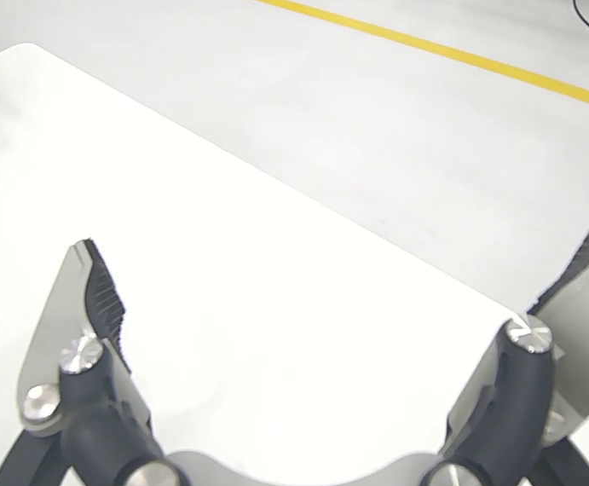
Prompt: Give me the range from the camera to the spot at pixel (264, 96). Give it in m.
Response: 1.544 m

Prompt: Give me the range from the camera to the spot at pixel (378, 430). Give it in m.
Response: 0.295 m

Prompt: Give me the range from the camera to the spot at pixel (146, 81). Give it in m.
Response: 1.621 m

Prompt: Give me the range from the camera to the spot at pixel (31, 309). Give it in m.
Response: 0.379 m

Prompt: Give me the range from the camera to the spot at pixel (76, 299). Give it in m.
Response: 0.099 m

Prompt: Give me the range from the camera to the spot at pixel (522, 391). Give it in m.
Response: 0.068 m

